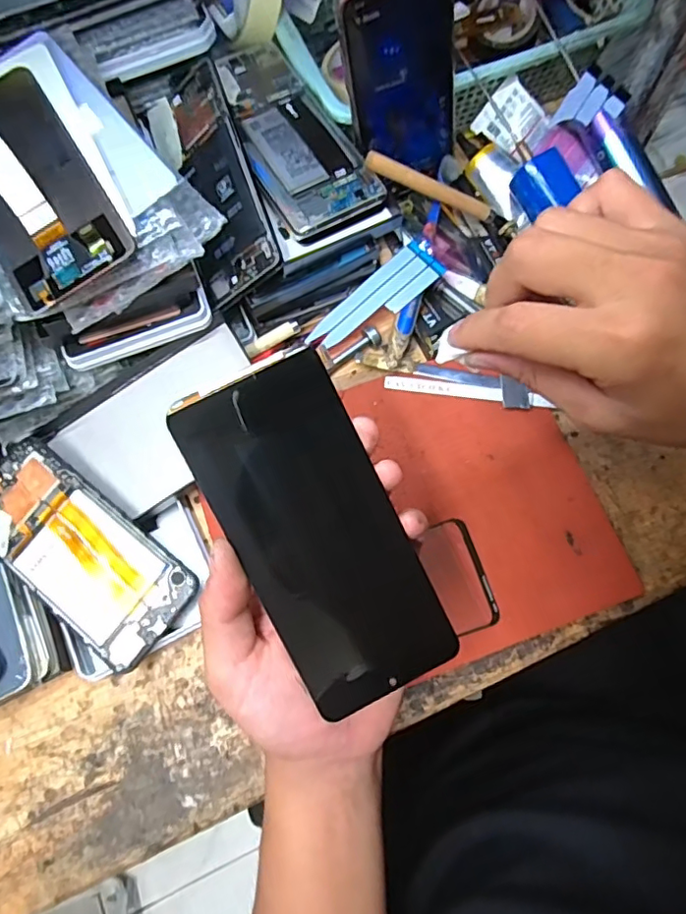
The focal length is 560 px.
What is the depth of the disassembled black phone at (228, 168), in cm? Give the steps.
Edges: (182, 81), (251, 289)
Physical size parallel to the image plane ≈ 15.4 cm
Size in the image = sqrt((251 - 182)^2 + (289 - 81)^2) = 219 px
Depth = focal length * physical size / size in the image = 560 * 15.4 / 219 = 39.4 cm
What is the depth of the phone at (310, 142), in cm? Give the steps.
Edges: (237, 53), (347, 222)
Physical size parallel to the image plane ≈ 14.6 cm
Size in the image = sqrt((347 - 237)^2 + (222 - 53)^2) = 202 px
Depth = focal length * physical size / size in the image = 560 * 14.6 / 202 = 40.5 cm
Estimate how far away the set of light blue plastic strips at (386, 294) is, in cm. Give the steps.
Edges: (323, 346), (431, 254)
Physical size parallel to the image plane ≈ 10.6 cm
Size in the image = sqrt((431 - 323)^2 + (346 - 254)^2) = 142 px
Depth = focal length * physical size / size in the image = 560 * 10.6 / 142 = 41.8 cm
